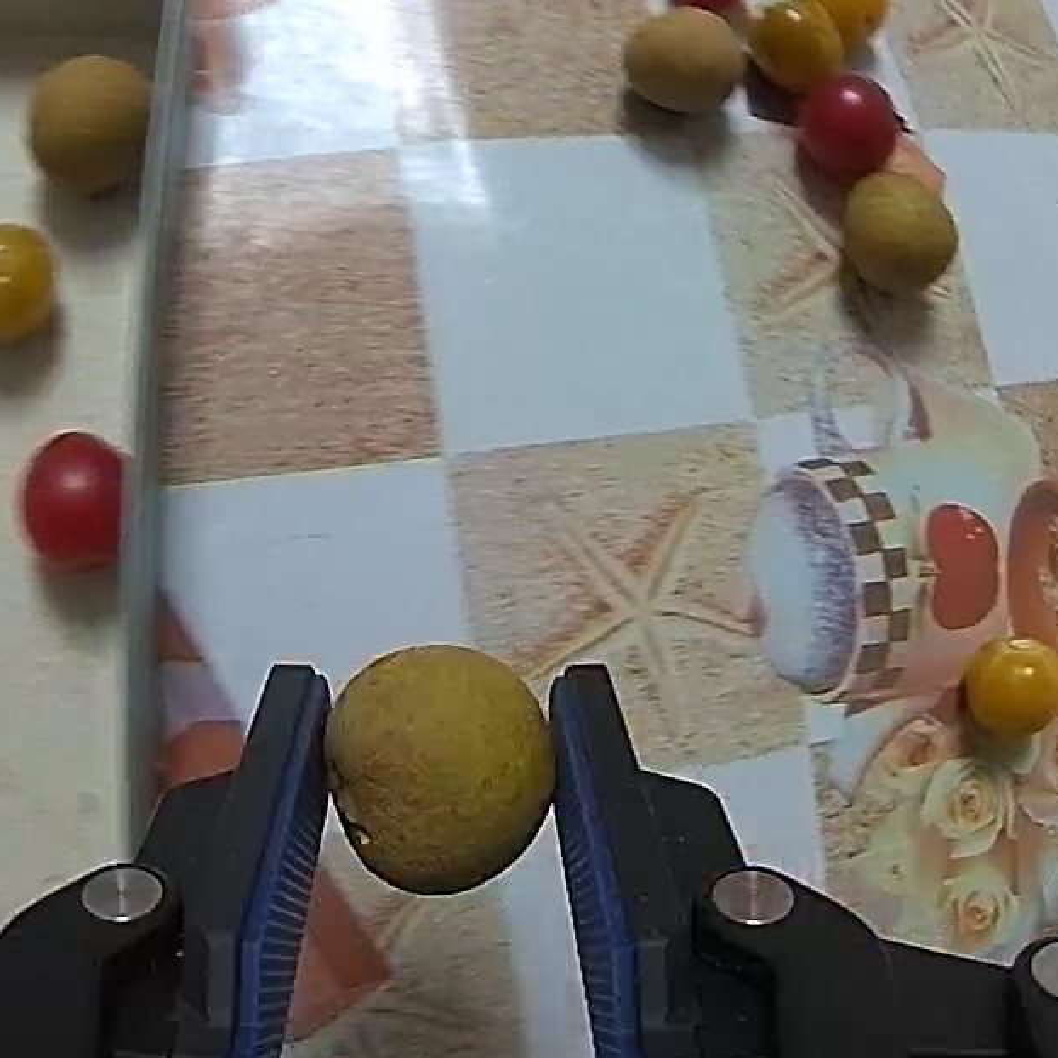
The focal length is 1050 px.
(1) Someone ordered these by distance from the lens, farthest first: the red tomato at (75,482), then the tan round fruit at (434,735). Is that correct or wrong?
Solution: Correct
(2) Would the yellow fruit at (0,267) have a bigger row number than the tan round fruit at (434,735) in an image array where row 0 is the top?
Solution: No
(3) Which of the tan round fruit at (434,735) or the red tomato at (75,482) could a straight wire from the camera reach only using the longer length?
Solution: The red tomato
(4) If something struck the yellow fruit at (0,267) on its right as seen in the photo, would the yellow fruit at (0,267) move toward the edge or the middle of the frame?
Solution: The edge
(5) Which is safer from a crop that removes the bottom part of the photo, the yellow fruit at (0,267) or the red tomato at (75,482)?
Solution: The yellow fruit
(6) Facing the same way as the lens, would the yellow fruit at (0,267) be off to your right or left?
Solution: Left
